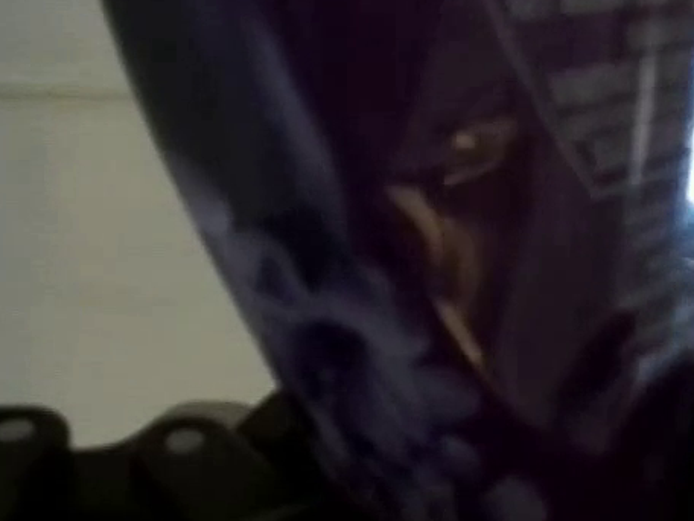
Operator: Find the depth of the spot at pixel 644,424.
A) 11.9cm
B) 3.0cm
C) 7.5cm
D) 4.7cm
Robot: A
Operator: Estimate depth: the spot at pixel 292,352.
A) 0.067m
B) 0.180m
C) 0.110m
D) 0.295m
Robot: C
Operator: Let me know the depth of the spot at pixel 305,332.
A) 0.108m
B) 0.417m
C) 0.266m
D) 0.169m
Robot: A
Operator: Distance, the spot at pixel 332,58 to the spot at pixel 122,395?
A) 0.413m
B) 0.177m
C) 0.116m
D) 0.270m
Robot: B
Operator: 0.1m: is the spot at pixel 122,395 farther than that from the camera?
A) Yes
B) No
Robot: A
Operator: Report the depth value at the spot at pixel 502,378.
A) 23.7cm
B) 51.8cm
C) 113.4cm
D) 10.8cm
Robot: D
